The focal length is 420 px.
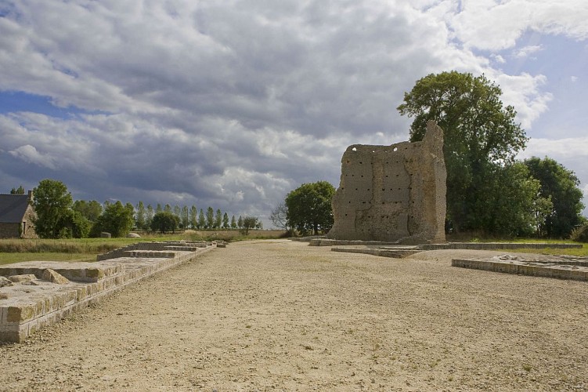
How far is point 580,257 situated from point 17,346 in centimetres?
1380

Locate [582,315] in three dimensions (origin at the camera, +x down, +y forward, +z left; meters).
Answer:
(1.47, 5.18, -3.56)

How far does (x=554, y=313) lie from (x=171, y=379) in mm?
4778

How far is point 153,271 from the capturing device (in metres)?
8.66

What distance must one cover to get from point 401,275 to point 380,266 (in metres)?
1.79

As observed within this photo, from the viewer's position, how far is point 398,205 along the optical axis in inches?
1001

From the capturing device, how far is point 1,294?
4133mm

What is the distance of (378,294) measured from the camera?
6527mm

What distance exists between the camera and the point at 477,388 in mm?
2939

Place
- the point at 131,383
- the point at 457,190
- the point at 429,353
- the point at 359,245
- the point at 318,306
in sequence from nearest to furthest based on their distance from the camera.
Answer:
the point at 131,383 → the point at 429,353 → the point at 318,306 → the point at 359,245 → the point at 457,190

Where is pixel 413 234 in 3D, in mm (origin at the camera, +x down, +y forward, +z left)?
(2205, 23922, -6816)

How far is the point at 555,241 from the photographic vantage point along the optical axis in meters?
25.0

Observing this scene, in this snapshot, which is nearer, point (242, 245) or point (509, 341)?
point (509, 341)

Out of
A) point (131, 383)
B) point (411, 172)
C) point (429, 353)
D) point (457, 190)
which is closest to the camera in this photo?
point (131, 383)

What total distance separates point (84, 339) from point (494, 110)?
107 ft

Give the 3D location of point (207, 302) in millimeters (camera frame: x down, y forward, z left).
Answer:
(1451, 5750, 1178)

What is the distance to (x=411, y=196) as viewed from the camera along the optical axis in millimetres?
25031

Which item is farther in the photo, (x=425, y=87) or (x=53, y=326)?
(x=425, y=87)

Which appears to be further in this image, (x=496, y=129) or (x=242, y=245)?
(x=496, y=129)

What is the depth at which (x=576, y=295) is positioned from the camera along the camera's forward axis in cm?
666

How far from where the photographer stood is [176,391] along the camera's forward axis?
276 cm

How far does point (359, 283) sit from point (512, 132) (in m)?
28.7

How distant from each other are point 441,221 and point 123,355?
894 inches
